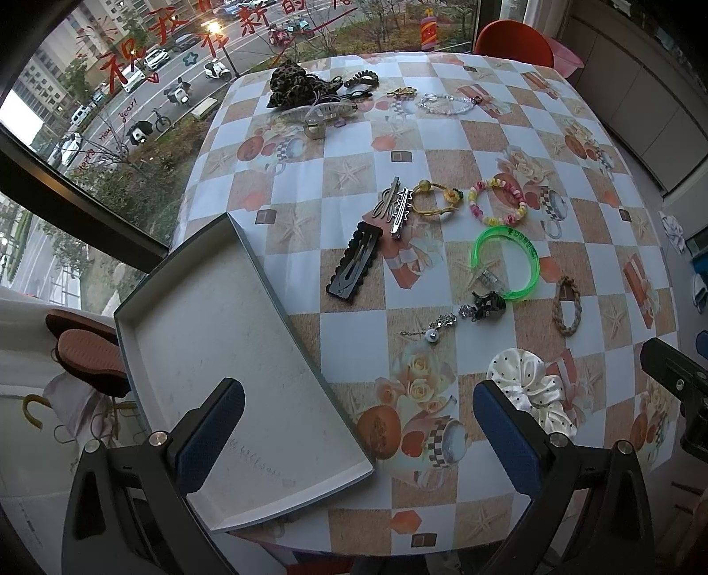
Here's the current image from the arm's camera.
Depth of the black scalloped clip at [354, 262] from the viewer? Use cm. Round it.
The depth is 27 cm.
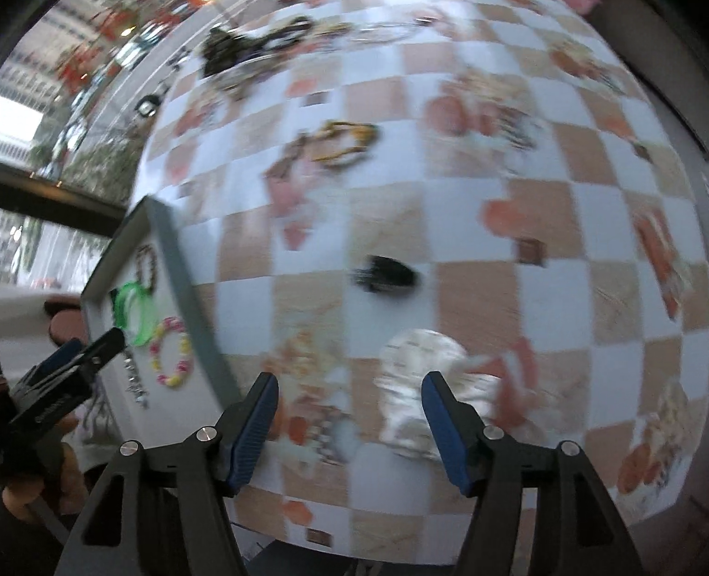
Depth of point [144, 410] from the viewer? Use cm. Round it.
The depth is 25 cm.
